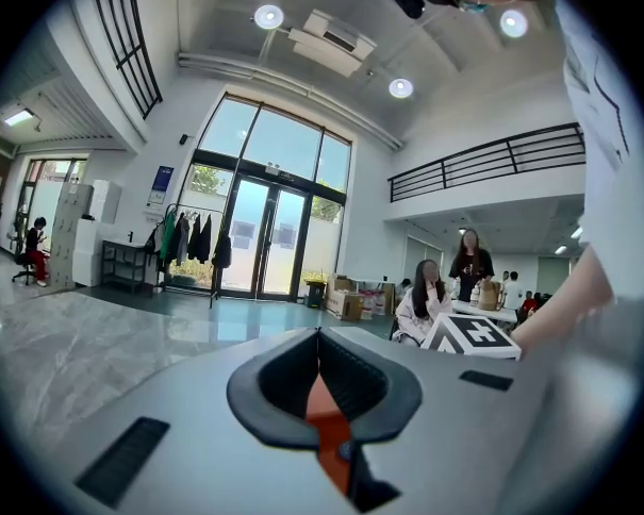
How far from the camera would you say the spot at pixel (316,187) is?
337.6 centimetres
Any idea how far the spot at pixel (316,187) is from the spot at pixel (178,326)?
343.3 centimetres
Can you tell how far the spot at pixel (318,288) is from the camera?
314.8 centimetres
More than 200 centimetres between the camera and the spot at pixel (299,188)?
yes
